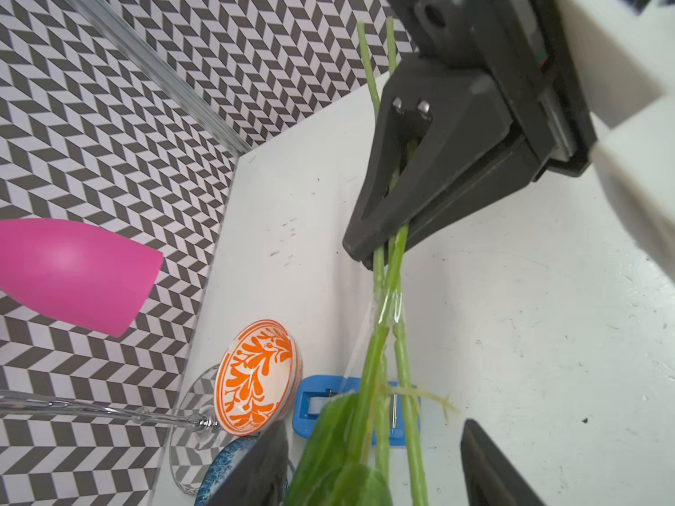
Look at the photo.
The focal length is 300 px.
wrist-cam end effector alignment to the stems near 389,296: Right by 0.4 in; up by 1.0 in
